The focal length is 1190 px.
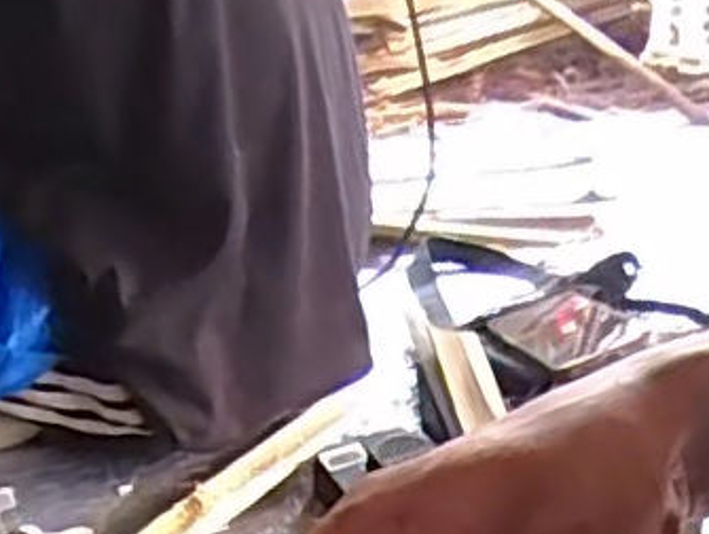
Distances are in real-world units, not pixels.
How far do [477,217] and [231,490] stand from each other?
491mm

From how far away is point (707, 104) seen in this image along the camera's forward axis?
148.3 centimetres

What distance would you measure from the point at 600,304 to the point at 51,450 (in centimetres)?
44.1

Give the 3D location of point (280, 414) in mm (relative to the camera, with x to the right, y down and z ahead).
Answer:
(-51, 101, 812)

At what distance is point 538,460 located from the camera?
12.92 inches

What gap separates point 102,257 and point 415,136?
808 mm

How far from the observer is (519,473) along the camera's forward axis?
12.84 inches

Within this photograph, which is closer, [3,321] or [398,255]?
[3,321]

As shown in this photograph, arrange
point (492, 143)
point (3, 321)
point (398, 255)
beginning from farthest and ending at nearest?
point (492, 143) > point (398, 255) > point (3, 321)

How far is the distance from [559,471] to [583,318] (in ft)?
2.088

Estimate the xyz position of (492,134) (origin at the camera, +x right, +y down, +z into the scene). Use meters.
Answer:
(0.156, -0.150, 1.411)

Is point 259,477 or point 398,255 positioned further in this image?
point 398,255

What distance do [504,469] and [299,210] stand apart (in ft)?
1.583

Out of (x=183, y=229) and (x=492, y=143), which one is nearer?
(x=183, y=229)

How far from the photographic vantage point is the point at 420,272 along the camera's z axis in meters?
1.065

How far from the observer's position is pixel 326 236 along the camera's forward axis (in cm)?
82.3

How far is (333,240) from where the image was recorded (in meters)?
0.828

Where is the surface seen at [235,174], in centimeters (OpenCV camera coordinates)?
(-7.4, -5.6, 73.7)

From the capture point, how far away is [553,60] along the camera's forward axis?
5.490 feet

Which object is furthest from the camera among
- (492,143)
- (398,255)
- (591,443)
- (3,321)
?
(492,143)

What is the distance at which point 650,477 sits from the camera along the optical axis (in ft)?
1.081

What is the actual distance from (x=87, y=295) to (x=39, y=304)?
0.036m

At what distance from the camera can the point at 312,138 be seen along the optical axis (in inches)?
31.19
